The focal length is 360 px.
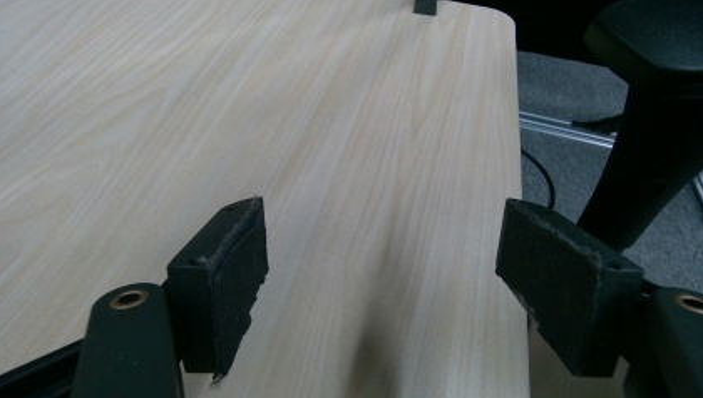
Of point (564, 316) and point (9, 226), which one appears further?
point (9, 226)

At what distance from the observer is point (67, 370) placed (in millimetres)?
62

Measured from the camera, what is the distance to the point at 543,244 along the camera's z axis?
0.273 feet

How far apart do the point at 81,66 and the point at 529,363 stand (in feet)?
1.07

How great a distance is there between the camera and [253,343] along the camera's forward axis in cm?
14.8

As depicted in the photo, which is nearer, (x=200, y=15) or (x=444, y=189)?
(x=444, y=189)

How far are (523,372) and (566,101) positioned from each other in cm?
145.2

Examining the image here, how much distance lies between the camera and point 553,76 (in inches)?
56.06

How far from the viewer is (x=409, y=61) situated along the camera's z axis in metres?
0.28

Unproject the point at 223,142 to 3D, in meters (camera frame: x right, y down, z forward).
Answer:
(-0.076, -0.033, 0.215)

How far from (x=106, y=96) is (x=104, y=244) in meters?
0.12

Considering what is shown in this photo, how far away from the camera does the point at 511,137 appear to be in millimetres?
234

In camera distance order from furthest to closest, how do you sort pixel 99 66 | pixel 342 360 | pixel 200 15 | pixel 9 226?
pixel 200 15 → pixel 99 66 → pixel 9 226 → pixel 342 360

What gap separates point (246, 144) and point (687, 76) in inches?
10.32

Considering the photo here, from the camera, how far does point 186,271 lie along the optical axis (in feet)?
0.22

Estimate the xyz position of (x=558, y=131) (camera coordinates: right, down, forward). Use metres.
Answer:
(0.692, -0.227, 1.210)

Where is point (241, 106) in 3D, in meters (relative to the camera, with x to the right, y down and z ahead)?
(-0.071, -0.060, 0.236)

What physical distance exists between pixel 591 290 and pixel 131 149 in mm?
226

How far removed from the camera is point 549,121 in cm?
124.0

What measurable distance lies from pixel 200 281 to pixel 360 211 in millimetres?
128

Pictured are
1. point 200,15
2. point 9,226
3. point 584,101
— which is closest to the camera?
point 9,226

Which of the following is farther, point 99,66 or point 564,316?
point 99,66

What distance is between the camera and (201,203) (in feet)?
0.62
